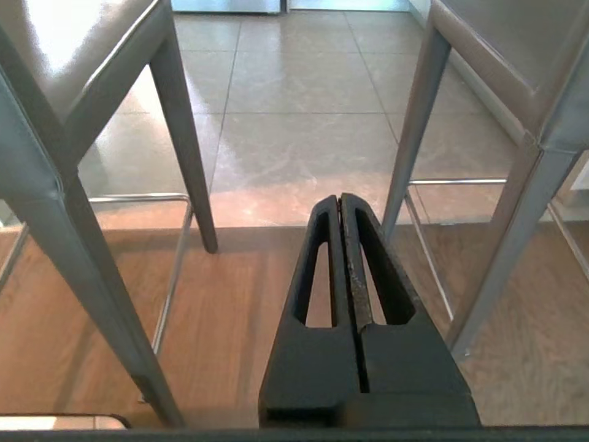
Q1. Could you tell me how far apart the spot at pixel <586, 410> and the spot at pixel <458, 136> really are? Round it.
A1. about 90 cm

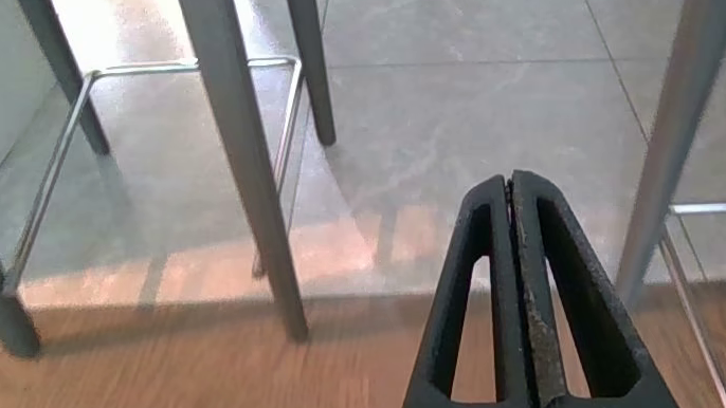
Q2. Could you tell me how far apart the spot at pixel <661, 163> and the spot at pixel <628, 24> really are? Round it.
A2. about 82 cm

